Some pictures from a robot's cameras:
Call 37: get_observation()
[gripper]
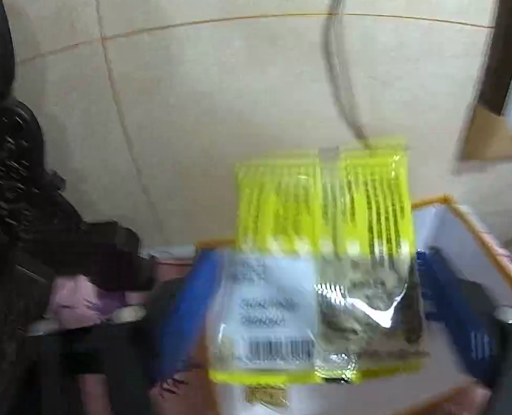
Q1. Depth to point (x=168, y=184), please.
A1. 43 cm.

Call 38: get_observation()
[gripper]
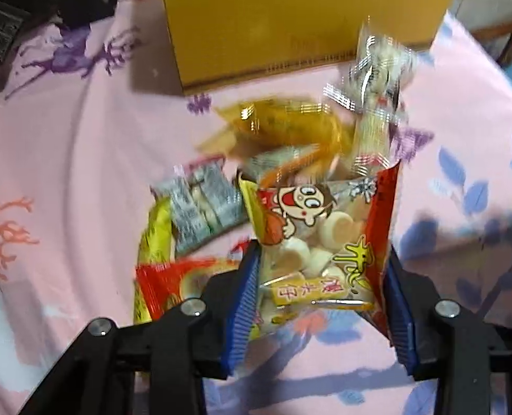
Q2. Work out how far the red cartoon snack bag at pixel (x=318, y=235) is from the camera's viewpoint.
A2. 11 cm.

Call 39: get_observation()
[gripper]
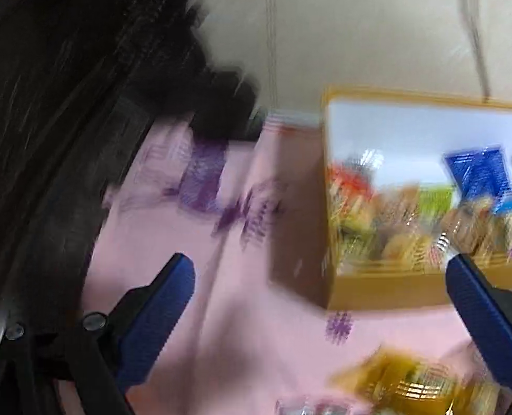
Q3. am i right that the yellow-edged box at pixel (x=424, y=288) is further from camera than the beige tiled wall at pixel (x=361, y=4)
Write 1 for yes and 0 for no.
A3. 0

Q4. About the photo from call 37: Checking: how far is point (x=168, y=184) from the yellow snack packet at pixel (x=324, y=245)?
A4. 35 cm.

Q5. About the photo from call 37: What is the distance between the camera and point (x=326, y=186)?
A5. 12 cm.

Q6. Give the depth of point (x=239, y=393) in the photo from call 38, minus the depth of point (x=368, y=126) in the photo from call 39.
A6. -18 cm.

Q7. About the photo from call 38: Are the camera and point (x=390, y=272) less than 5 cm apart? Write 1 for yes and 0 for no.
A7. 0

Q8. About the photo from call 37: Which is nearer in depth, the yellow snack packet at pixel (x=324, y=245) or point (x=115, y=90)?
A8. The yellow snack packet at pixel (x=324, y=245).

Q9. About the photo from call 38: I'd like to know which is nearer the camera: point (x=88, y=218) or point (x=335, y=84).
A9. Point (x=88, y=218).

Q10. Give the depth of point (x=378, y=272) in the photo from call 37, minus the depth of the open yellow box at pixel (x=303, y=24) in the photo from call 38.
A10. -17 cm.

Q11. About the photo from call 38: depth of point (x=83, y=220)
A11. 26 cm.

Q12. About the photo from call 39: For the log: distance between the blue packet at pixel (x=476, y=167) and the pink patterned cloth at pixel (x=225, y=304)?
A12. 37 cm.

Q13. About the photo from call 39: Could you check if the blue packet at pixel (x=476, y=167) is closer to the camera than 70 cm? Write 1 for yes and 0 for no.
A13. 1

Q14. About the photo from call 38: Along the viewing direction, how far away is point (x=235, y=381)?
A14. 20 cm.

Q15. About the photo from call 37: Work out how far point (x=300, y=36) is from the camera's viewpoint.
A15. 31 cm.

